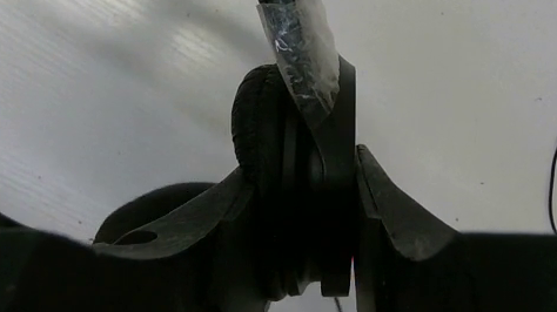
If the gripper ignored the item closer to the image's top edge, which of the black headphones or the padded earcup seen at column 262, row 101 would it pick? the black headphones
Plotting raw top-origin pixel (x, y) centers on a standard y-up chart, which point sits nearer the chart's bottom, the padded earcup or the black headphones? the padded earcup
